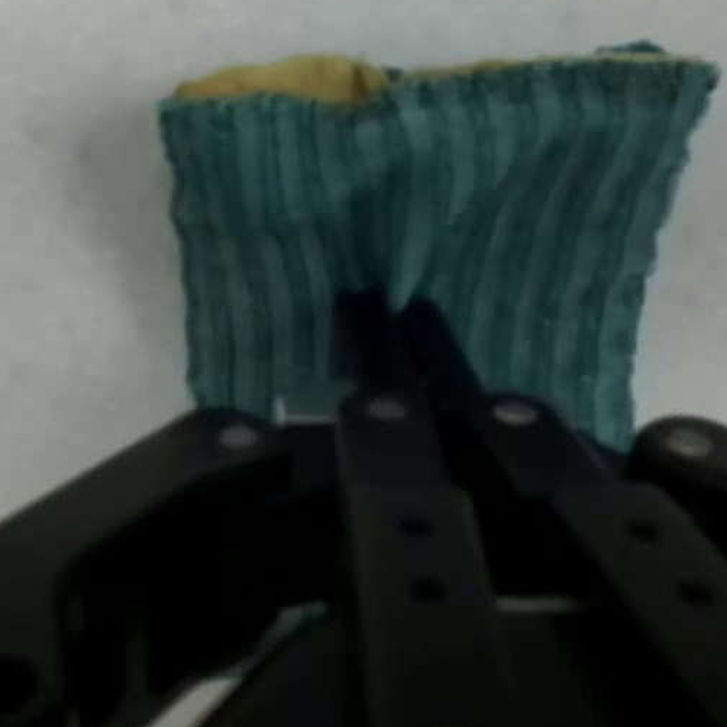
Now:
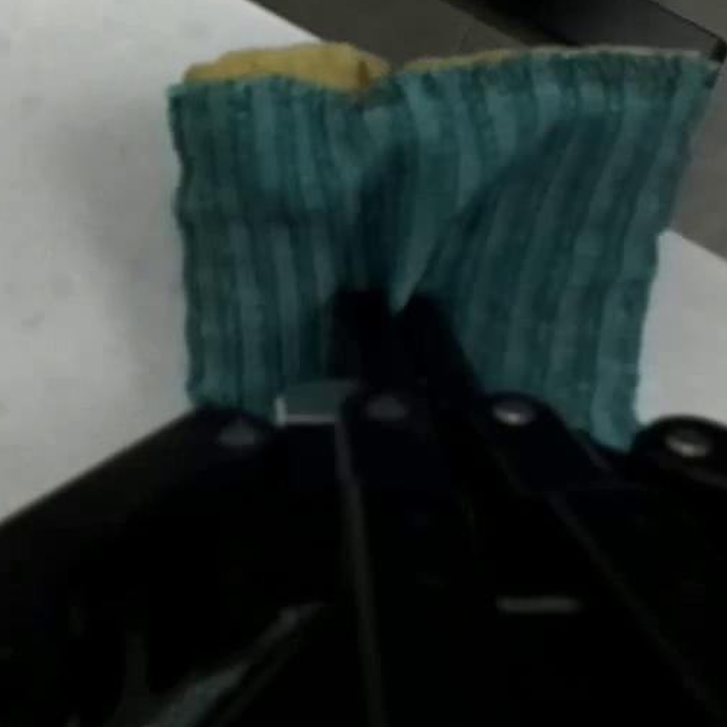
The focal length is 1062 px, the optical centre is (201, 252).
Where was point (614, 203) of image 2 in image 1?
moved
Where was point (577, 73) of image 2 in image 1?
moved
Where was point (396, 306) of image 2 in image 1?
on the gripper
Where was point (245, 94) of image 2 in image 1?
moved
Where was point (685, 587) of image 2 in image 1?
on the gripper
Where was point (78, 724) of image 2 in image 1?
on the gripper
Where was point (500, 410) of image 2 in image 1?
on the gripper
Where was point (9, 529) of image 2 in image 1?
on the gripper
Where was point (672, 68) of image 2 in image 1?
moved
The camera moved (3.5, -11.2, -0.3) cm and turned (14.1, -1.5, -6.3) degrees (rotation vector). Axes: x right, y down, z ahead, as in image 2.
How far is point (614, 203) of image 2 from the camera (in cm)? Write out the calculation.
Match in image 1: it moved, so can't triangulate
Depth ≈ 15.5 cm
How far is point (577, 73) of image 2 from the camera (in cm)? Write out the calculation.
Match in image 1: it moved, so can't triangulate
Depth ≈ 15.0 cm
